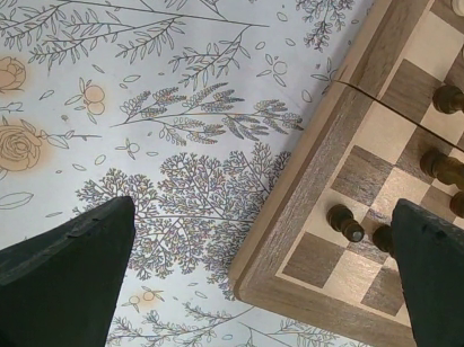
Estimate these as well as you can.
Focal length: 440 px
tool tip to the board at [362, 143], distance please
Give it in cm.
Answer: 12.6 cm
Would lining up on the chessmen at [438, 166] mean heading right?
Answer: yes
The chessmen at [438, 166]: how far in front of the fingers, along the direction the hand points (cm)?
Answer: 7.9 cm
